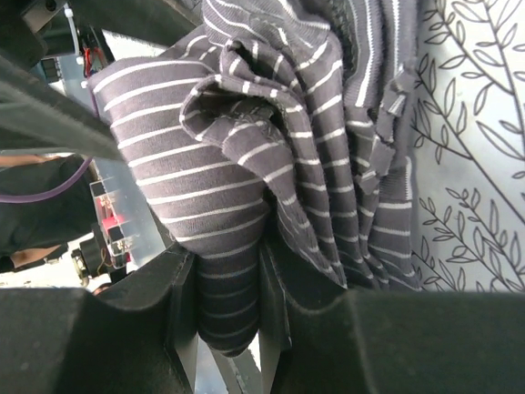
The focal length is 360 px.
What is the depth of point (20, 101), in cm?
10.5
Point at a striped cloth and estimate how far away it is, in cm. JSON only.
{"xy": [281, 97], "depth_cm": 8.8}
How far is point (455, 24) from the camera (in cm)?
6.6
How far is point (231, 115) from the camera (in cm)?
9.8
